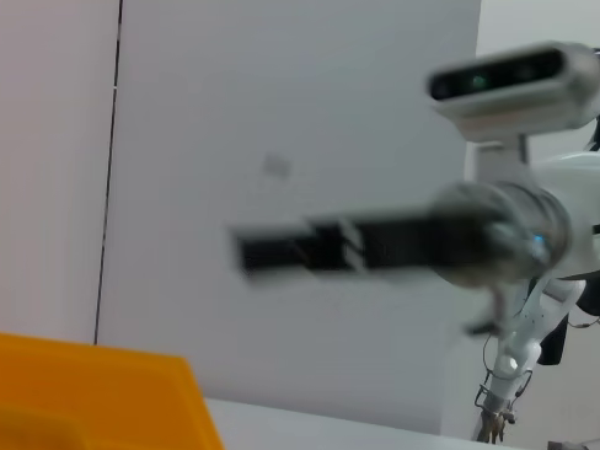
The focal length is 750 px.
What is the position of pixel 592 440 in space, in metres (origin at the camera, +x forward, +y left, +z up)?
(2.352, -0.911, -0.675)

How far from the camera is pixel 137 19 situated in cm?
84.1

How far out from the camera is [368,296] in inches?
31.04

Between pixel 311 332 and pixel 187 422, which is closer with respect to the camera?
pixel 187 422

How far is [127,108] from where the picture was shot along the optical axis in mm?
847

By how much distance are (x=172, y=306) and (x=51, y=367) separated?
0.352 meters

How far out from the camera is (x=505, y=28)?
2.459 metres

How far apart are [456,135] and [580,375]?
1.849 metres

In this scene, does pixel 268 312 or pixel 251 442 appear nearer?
pixel 251 442

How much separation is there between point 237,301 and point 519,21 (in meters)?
1.955

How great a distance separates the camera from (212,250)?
828mm

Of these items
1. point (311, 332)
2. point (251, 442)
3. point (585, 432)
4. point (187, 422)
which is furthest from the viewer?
point (585, 432)

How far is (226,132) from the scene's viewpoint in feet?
2.696

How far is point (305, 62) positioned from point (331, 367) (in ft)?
1.072

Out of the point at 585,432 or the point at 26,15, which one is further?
the point at 585,432

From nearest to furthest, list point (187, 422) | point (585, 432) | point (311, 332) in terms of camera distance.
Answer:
point (187, 422) → point (311, 332) → point (585, 432)

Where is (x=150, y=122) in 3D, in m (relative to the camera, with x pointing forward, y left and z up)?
(0.841, 0.167, 0.115)

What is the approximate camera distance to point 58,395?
1.604 ft

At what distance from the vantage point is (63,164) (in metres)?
0.766

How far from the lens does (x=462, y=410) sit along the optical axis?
2.162 meters

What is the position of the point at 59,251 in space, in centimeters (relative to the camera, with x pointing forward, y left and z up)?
(77.4, 24.6, -2.7)

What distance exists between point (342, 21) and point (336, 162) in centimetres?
14.8

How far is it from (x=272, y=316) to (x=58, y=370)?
348mm
